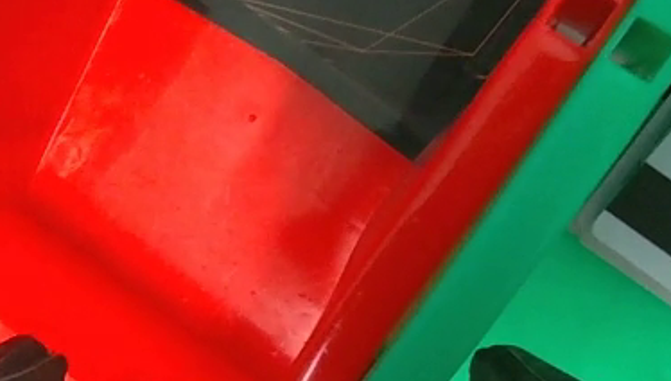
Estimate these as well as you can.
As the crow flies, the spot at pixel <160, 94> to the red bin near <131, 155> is 19 millimeters.
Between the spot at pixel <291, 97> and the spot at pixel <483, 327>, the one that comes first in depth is the spot at pixel <483, 327>.
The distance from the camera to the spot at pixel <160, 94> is 214 millimeters.
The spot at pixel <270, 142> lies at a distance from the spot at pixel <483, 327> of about 101 millimeters.
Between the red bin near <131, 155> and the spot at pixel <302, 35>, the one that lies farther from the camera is the red bin near <131, 155>.
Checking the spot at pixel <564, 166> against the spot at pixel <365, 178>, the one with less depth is the spot at pixel <564, 166>.
